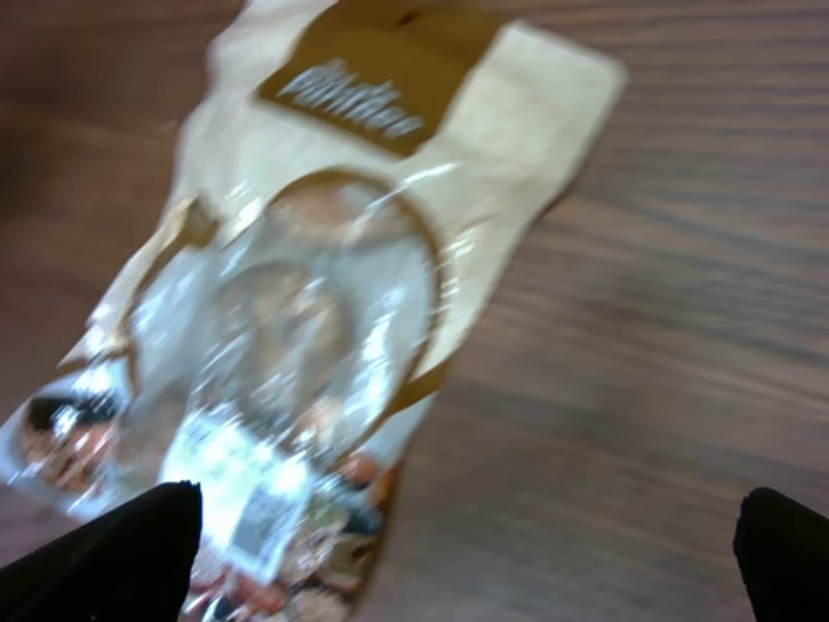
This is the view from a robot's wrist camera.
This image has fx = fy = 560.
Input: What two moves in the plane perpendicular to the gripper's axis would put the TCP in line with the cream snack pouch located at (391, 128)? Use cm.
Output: 2.7 to the left and 4.8 up
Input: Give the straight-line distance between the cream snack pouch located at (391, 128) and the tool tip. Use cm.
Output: 13.1
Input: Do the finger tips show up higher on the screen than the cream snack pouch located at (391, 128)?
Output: no
